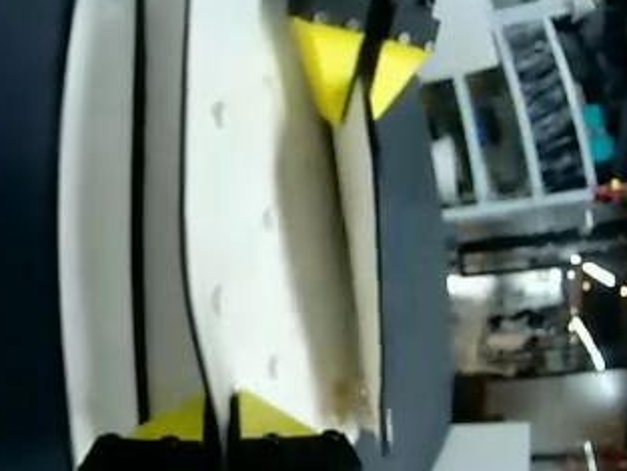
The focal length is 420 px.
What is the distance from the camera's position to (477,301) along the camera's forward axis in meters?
3.80

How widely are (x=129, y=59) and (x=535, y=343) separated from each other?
4.20 metres

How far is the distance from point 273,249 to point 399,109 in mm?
439

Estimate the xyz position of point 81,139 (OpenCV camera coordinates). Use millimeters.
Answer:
(-73, -31, 119)

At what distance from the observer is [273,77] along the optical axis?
0.14m

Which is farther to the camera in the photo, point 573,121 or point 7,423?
point 573,121

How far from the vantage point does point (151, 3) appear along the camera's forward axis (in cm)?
14.5

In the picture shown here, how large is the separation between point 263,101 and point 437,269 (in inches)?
20.33

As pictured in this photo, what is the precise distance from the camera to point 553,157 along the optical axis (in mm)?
2194

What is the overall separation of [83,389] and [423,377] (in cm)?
44.7

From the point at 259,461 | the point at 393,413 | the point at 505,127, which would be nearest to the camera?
the point at 259,461

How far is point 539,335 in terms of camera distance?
11.550 feet

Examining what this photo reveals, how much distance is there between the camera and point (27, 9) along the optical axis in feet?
0.34

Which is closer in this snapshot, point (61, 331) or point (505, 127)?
point (61, 331)

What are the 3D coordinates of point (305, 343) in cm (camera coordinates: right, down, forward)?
(-0.2, 3.9, 15.3)

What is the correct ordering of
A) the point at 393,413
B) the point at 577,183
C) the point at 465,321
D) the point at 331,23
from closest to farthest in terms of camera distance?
the point at 331,23
the point at 393,413
the point at 577,183
the point at 465,321

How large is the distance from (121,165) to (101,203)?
1.6cm

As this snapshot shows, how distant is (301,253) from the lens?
0.15 meters

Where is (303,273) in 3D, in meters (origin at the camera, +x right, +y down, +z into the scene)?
(-0.003, 0.014, 0.153)

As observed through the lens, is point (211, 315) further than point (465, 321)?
No

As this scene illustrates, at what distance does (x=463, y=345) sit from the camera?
3.92 metres

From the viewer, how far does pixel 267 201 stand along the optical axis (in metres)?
0.14

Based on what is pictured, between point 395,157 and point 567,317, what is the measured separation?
3768 millimetres
